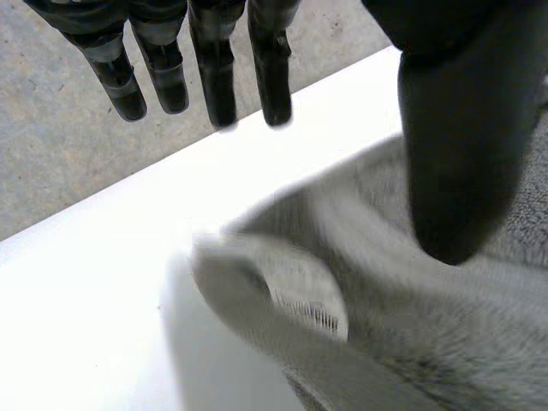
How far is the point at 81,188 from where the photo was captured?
1.698 ft

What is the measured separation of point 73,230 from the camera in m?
0.392

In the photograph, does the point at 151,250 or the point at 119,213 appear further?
the point at 119,213

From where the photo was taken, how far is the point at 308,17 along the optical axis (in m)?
0.589

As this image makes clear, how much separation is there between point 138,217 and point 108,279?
10.3 cm

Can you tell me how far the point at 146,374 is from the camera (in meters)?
0.164

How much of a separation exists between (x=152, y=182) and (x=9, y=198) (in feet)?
0.743

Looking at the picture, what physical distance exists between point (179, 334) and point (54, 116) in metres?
0.443

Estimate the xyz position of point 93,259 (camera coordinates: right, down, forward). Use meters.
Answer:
(-0.159, 0.045, 0.294)

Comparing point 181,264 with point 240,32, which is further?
point 240,32

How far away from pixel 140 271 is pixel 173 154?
339 mm

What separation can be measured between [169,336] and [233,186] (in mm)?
175

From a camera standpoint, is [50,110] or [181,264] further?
[50,110]

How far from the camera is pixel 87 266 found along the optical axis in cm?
28.6

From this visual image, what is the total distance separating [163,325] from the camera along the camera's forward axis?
188 millimetres

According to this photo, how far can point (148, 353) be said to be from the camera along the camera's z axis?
175mm

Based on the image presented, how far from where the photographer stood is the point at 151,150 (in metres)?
0.544

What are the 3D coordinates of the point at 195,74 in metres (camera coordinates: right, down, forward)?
(-0.127, -0.213, 0.535)

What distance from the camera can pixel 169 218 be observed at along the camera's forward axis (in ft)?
1.028

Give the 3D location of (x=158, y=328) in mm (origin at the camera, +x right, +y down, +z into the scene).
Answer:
(-65, 67, 188)

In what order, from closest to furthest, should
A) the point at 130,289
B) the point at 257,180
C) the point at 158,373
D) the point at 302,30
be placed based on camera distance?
the point at 158,373
the point at 130,289
the point at 257,180
the point at 302,30

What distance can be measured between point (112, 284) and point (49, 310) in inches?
2.00

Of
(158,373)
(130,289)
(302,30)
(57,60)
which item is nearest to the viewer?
(158,373)
